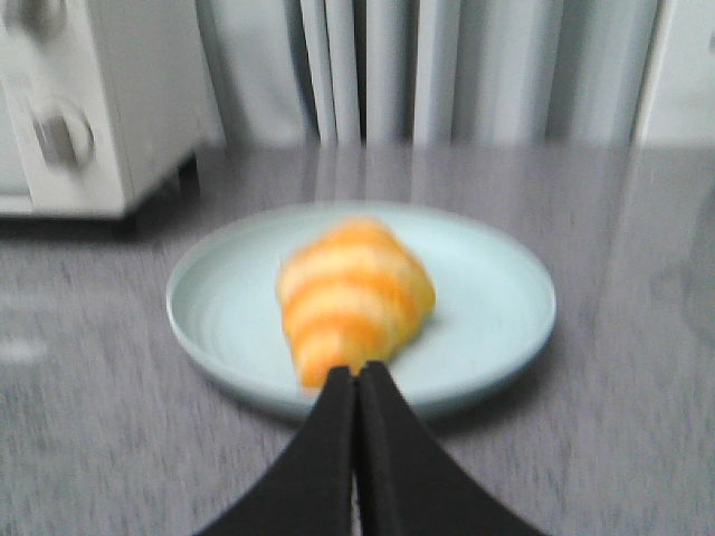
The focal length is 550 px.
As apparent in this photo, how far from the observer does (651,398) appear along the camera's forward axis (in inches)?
9.97

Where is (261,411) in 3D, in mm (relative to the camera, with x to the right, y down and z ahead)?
(-40, 68, 241)

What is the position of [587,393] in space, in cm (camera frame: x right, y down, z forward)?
(10.7, 6.4, 25.6)

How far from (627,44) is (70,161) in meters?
0.594

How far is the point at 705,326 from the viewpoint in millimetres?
311

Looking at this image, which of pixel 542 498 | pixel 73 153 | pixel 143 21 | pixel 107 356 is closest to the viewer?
pixel 542 498

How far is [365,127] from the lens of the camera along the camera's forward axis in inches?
26.03

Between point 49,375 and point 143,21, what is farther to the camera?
point 143,21

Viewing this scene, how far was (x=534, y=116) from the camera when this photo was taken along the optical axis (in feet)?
2.177

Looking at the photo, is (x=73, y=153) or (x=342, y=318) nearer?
(x=342, y=318)

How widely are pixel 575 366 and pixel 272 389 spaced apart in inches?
6.08

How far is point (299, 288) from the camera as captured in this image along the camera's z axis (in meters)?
0.268

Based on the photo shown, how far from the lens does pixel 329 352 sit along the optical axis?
239mm

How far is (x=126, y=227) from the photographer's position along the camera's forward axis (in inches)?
15.66

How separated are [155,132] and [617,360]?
13.40 inches

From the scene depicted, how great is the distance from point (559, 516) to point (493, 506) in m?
0.155

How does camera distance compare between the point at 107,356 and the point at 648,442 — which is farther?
the point at 107,356

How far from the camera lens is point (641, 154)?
65.0 centimetres

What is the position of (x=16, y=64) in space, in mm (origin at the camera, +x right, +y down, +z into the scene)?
(-198, -112, 324)

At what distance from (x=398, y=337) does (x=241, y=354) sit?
78 mm

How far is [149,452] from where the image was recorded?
218 millimetres

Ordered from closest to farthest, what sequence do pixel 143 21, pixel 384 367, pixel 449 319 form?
pixel 384 367 < pixel 449 319 < pixel 143 21

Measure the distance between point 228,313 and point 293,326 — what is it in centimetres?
6.3
